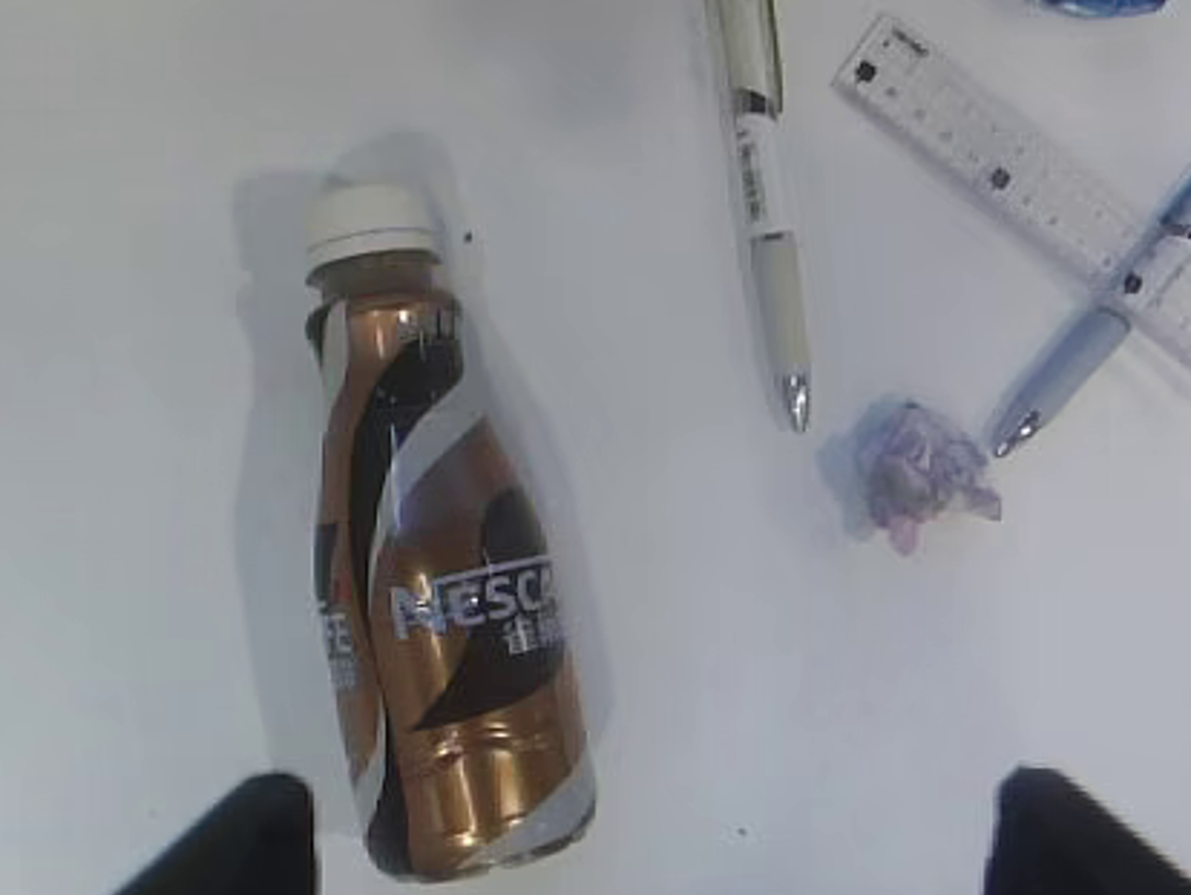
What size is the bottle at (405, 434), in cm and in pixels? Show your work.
Physical span ≈ 16.2 cm
Edges: (357, 188), (490, 866)
Span in the image = √((490 − 357)² + (866 − 188)²) = 691 px
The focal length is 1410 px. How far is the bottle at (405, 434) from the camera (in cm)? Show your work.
Distance from the camera = focal length × physical span ÷ span in the image = 1410 × 16.2 ÷ 691 = 33.1 cm
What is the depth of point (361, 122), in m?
0.373
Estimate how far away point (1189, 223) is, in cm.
42.3
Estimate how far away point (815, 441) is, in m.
0.402
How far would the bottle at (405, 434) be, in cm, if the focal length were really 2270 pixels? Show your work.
Distance from the camera = focal length × physical span ÷ span in the image = 2270 × 16.2 ÷ 691 = 53.2 cm
